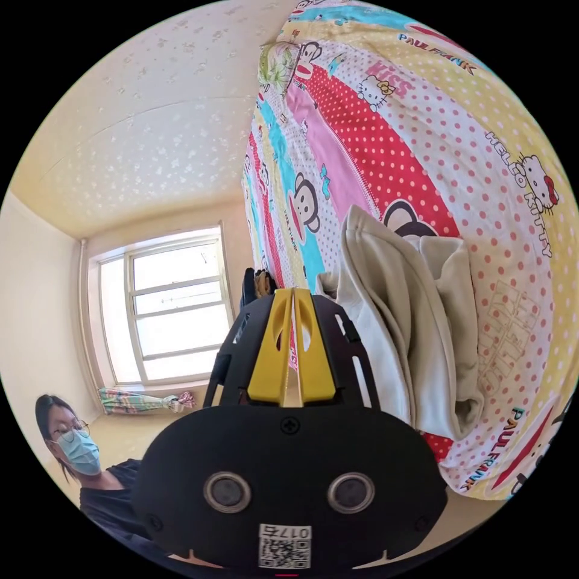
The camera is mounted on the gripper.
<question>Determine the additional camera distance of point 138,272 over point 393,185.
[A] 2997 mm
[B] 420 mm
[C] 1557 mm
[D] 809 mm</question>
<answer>C</answer>
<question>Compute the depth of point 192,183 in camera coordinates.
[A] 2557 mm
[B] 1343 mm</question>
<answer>B</answer>
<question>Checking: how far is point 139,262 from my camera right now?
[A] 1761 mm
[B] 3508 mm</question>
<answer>A</answer>
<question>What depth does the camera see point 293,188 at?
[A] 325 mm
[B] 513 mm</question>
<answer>B</answer>
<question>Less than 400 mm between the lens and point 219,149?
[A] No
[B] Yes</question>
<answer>A</answer>
